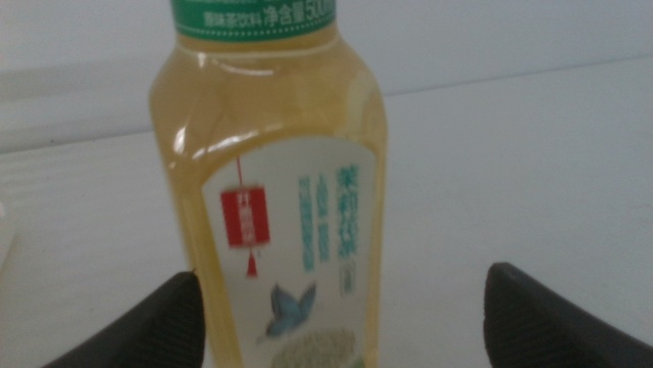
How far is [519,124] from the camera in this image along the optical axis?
388 mm

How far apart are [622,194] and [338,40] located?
245 mm

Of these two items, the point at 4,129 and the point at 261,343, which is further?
the point at 4,129

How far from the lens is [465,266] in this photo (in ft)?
0.814

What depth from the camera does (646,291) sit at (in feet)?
0.782

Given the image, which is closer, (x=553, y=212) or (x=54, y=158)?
(x=553, y=212)

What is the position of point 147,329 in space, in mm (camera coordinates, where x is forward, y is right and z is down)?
(89, -34, 28)

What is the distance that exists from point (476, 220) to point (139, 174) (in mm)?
229

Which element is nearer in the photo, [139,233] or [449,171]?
[139,233]

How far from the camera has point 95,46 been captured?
348 mm

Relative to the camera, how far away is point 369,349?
0.210m

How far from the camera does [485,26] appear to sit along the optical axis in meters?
0.430

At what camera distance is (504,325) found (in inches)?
4.18

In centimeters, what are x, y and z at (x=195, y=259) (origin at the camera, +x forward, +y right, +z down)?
(25.6, -7.3, 4.1)

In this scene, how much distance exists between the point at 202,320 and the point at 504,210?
0.745 feet

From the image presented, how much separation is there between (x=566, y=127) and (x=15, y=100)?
437mm

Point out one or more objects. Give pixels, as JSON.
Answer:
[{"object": "tea bottle", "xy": [275, 184]}]

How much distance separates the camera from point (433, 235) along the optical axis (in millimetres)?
269
